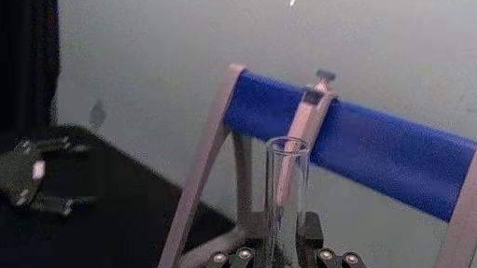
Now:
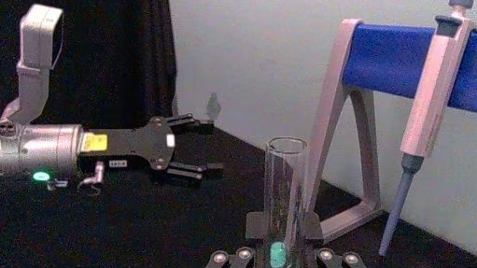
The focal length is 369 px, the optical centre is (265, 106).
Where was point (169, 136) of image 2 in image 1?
[37, 165]
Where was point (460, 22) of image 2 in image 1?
[323, 95]
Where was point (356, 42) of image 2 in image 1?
[239, 87]
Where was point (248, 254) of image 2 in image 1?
on the gripper
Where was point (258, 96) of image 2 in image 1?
[145, 112]
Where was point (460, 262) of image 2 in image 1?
out of view
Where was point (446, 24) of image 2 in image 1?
[311, 95]
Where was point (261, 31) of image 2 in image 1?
[155, 48]
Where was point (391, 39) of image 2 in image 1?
[269, 92]
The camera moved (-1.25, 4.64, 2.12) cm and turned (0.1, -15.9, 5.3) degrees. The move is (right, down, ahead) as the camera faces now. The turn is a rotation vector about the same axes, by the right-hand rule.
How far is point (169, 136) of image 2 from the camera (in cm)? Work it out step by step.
Match in image 1: (37, 165)
Lens distortion: small
Without the rotation = (37, 165) rotated by (-0.1, 15.9, -5.3) degrees = (166, 173)
Shift in y = 173 - 136 = 37 px
Pixels from centre = 173 - 106 = 67 px
Depth = (focal length · move down - pixels from centre · move ahead) / shift = (369 · 4.64 - 67 · 2.12) / 37 = (1712.16 - 142.04) / 37 = 1570.12 / 37 = 42.4 cm
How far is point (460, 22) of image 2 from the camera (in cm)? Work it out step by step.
Match in image 1: (323, 95)
Lens distortion: small
Without the rotation = (323, 95) rotated by (-0.1, 15.9, -5.3) degrees = (434, 84)
Shift in y = 84 - 22 = 62 px
Pixels from centre = 84 - 106 = -22 px
Depth = (focal length · move down - pixels from centre · move ahead) / shift = (369 · 4.64 - (-22) · 2.12) / 62 = (1712.16 - (-46.64)) / 62 = 1758.8 / 62 = 28.4 cm
